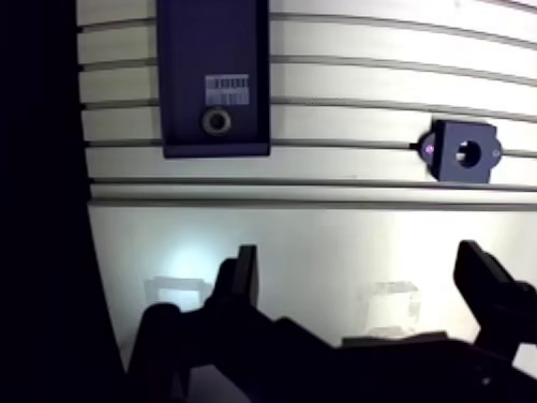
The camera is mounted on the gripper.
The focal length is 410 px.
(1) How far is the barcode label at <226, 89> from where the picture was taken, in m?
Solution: around 0.458 m
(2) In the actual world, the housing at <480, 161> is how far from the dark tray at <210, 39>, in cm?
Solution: around 35.8 cm
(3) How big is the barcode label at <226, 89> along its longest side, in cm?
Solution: around 5.1 cm
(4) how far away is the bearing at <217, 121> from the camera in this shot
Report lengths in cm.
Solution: around 46.8 cm
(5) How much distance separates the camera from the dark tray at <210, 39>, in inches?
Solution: around 17.2 in
